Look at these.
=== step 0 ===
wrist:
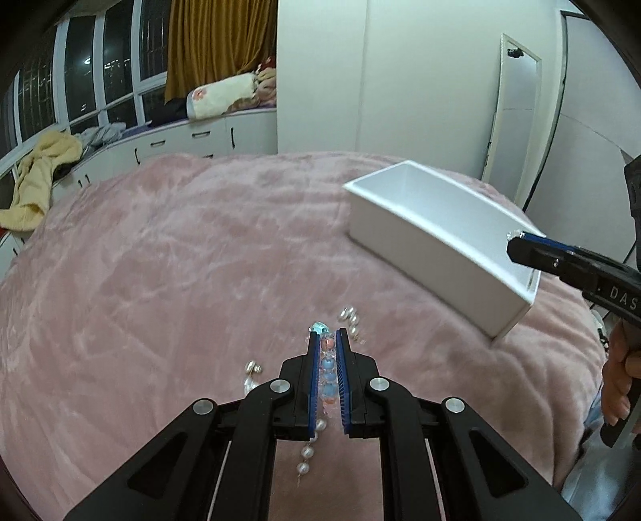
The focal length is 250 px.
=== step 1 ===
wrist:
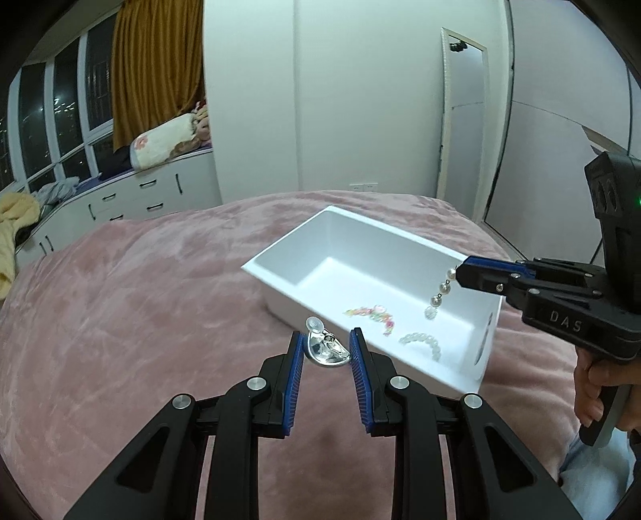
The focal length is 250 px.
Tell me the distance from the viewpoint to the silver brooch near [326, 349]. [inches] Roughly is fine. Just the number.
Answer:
4
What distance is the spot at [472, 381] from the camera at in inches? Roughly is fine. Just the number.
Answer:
7
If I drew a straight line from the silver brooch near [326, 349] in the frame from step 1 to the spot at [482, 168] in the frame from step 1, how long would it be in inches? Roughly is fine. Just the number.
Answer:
67
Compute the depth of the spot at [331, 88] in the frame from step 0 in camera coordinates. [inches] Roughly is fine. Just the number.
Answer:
34
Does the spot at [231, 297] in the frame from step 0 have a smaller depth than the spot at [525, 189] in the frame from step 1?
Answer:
yes
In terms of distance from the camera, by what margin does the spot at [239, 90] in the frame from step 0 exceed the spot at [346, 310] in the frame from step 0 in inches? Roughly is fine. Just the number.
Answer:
30
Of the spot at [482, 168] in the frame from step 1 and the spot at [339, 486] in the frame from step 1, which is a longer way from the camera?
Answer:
spot at [482, 168] in the frame from step 1
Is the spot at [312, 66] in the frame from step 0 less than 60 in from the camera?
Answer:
yes
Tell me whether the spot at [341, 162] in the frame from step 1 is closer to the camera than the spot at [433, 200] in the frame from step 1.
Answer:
no
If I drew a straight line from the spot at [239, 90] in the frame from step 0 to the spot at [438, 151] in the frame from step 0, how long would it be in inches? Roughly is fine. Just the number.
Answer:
47
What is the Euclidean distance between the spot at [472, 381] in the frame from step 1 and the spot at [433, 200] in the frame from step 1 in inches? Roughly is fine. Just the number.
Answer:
22
